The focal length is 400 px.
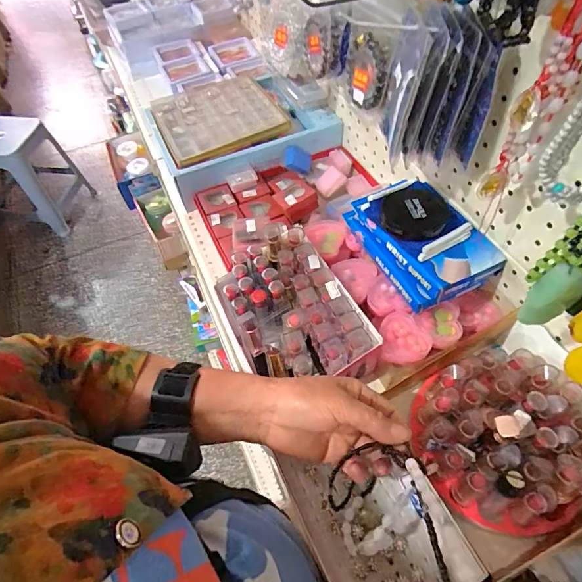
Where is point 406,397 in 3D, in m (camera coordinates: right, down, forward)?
(0.132, 0.122, 0.467)

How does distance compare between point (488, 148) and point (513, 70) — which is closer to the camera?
point (513, 70)

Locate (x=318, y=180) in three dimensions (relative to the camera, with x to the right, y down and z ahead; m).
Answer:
(0.044, -0.178, 0.637)

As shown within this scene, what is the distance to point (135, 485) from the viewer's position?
0.236 metres

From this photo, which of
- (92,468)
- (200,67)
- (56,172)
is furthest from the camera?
(56,172)

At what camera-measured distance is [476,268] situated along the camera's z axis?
1.400 ft

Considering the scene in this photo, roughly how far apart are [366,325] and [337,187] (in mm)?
274

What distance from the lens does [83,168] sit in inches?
78.53

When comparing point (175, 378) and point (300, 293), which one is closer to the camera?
point (175, 378)

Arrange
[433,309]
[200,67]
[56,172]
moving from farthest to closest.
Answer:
[56,172] > [200,67] > [433,309]

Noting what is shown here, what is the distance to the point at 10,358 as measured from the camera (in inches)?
11.32

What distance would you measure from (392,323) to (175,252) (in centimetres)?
67.8

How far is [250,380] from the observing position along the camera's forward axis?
0.353 meters

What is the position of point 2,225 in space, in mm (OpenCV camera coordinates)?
(-1211, -274, 1627)

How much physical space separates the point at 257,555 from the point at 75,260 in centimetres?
163.8

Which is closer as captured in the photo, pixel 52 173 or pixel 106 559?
pixel 106 559

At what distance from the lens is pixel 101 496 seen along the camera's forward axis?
0.213 meters

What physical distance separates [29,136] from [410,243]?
1757 mm

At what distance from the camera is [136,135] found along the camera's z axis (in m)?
1.083

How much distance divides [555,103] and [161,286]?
1.489 meters

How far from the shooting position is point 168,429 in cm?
32.4

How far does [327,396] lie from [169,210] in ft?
2.612

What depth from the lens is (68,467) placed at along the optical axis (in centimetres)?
21.6
